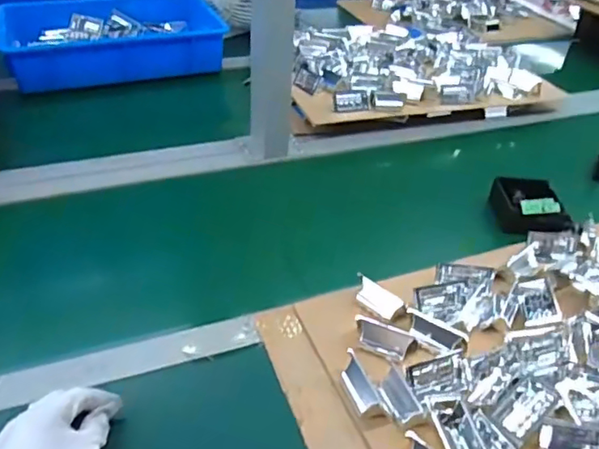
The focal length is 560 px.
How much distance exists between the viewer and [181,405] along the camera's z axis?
20.52 inches

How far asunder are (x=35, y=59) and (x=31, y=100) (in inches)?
3.02

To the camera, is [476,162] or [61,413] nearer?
[61,413]

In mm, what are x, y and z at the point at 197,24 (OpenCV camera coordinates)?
(-233, -457, 1252)

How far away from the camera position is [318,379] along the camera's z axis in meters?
0.553

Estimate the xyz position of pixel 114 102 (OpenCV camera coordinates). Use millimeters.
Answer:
(-370, -245, 1106)

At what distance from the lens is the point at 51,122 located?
1.055m

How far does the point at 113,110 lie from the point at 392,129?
21.87 inches

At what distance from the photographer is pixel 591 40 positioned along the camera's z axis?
143.9cm

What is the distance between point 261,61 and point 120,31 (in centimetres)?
52.5

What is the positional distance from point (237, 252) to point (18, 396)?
0.446 m

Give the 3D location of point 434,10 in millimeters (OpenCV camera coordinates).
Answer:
(348, -554, 1414)

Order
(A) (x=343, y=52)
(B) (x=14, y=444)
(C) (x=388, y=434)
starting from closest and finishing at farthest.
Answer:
(B) (x=14, y=444) < (C) (x=388, y=434) < (A) (x=343, y=52)

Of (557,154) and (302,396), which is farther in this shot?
(557,154)

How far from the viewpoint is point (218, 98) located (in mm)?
1164

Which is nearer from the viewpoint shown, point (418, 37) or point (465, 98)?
point (465, 98)

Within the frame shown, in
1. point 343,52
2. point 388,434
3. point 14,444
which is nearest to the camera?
point 14,444

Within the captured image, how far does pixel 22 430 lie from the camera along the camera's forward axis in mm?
430

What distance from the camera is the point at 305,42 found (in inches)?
44.70

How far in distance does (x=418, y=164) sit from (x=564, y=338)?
1.524 feet

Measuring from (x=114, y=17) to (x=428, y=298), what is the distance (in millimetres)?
940

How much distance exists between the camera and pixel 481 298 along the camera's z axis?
63.7cm

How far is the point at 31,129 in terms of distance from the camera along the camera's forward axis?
1.036 meters
